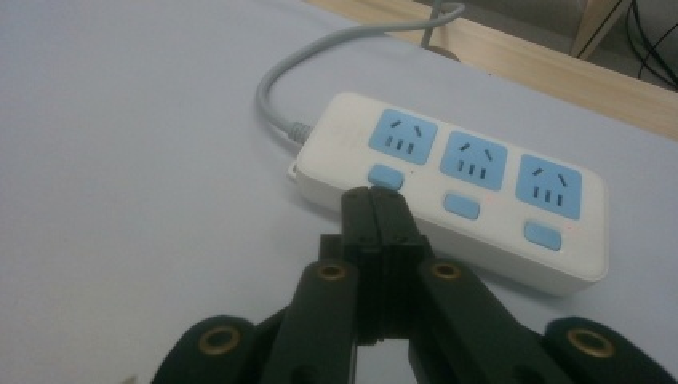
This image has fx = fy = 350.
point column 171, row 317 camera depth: 17cm
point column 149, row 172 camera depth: 22cm
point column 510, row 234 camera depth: 17cm
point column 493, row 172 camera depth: 19cm
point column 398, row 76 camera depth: 28cm
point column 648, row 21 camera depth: 139cm
